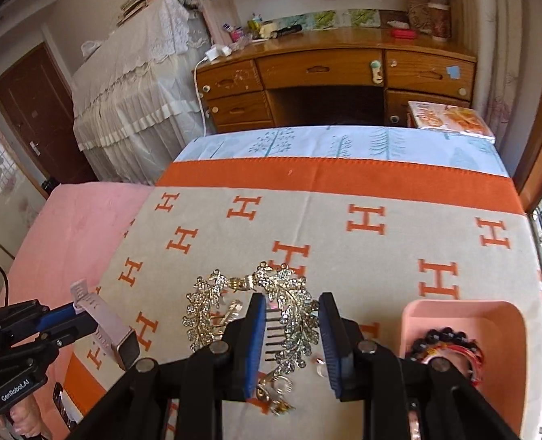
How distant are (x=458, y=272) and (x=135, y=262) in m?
0.453

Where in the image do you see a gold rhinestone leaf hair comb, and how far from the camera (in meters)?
(290, 313), 0.119 meters

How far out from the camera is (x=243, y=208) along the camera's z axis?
36.0 cm

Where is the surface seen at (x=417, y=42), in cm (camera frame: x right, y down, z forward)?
(49.7, -65.2, 59.6)

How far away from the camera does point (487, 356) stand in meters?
0.140

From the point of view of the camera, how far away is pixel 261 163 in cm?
41.6

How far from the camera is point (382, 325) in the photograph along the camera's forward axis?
20.4 centimetres

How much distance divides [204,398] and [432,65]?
0.954 metres

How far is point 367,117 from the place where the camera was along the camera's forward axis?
914 mm

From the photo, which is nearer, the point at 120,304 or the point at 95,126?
the point at 120,304

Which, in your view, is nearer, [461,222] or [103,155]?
[461,222]

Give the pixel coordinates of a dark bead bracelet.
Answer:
(440, 339)

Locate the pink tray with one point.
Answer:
[513, 337]

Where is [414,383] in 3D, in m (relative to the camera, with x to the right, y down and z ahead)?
(0.045, 0.052, 0.056)

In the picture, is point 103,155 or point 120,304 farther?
point 103,155

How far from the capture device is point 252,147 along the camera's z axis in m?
0.466

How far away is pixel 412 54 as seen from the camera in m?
0.588

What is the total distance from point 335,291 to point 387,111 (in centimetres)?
83.6

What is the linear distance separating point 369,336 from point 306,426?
106 mm

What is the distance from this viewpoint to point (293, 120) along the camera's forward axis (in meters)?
1.122
